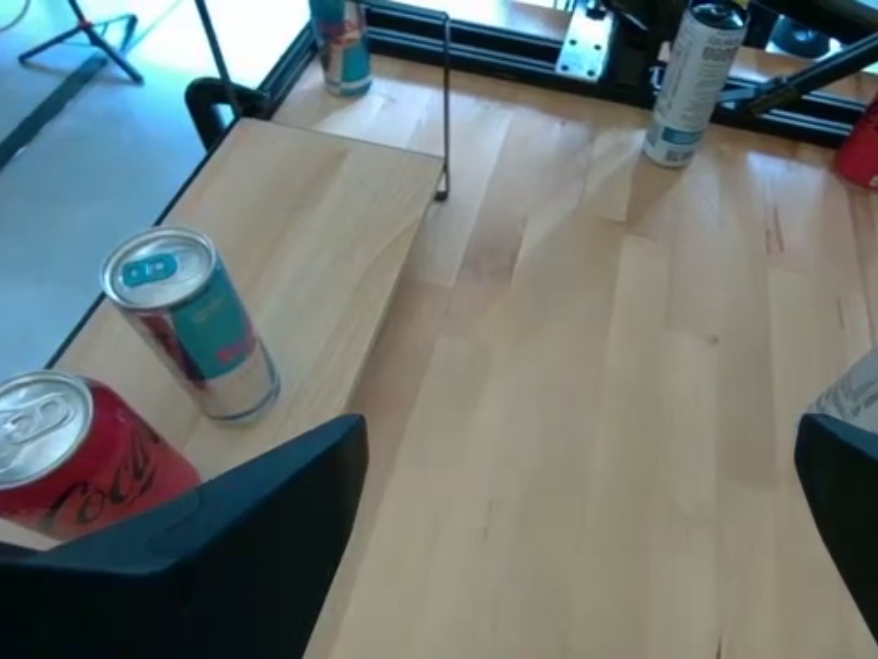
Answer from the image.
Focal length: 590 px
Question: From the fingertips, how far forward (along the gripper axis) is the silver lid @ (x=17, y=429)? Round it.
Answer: 12 centimetres

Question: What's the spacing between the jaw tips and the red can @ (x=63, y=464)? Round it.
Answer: 24 centimetres

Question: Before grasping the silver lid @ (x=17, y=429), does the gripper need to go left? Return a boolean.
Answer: True

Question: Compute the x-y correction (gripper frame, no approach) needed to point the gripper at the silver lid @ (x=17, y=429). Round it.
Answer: Left 22 centimetres / down 6 centimetres

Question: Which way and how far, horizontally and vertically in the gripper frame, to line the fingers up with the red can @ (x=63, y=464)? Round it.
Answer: Left 20 centimetres / down 8 centimetres

